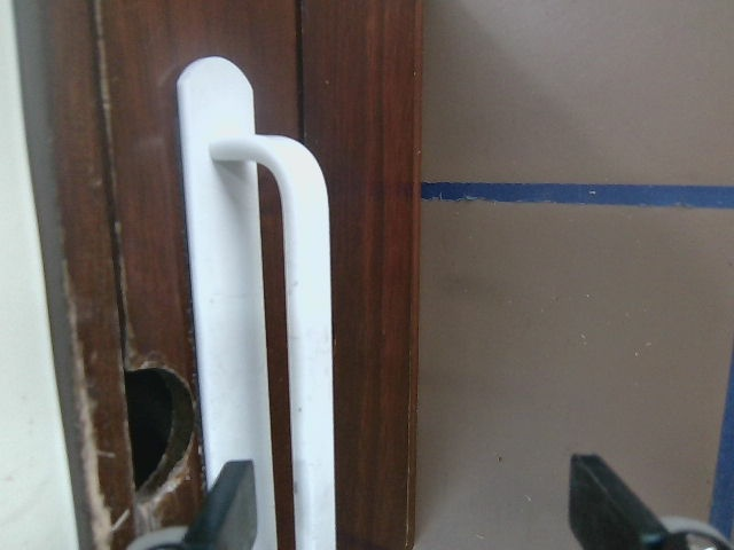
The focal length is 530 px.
Would you say the white bar handle at (304, 344) is left or right of the gripper?
left

How far apart are the jaw tips and the drawer at (354, 229)?
about 10.7 cm

